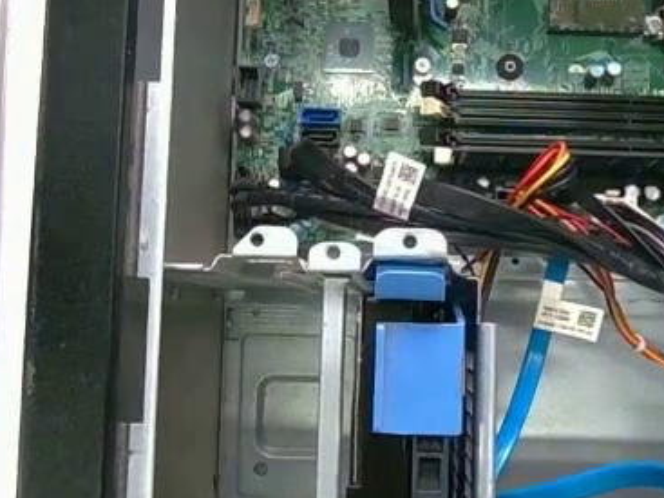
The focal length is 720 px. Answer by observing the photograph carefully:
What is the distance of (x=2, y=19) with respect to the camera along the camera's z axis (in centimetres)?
35.7

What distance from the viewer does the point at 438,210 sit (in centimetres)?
24.0

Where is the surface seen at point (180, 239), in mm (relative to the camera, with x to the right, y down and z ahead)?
(-36, -2, 180)

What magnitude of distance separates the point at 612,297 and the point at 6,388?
0.269 meters

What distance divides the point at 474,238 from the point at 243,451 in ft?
0.487

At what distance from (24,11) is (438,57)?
0.647ft

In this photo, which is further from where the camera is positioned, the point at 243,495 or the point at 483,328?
the point at 243,495

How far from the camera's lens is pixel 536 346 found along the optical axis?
0.865 ft

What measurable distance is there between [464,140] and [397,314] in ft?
0.492

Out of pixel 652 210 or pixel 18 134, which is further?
pixel 18 134

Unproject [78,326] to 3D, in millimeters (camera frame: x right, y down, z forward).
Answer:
(-53, 17, 158)

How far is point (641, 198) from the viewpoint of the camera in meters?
0.297

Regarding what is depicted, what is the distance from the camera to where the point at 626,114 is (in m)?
0.298

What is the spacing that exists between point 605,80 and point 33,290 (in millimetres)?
250

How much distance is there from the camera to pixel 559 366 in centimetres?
31.4

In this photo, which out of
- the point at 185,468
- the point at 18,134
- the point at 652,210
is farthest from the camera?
the point at 18,134

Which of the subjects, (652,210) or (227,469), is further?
(227,469)

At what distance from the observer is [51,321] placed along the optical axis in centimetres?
15.8

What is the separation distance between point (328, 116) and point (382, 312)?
158 millimetres

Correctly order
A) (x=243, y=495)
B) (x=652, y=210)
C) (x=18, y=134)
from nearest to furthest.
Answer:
(x=652, y=210), (x=243, y=495), (x=18, y=134)

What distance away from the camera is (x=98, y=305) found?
0.519 ft

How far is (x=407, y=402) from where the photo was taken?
166 millimetres

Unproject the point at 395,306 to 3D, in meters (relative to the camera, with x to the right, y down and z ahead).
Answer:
(0.015, 0.014, 0.171)
